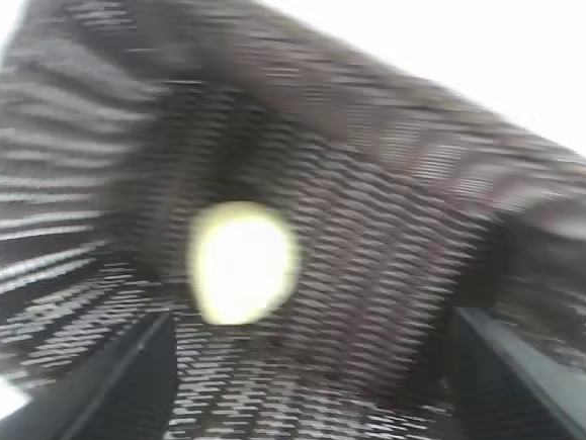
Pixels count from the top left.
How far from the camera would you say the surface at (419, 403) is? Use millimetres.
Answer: 302
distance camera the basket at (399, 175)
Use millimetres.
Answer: 305
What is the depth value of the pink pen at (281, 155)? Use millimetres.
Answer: Not in frame
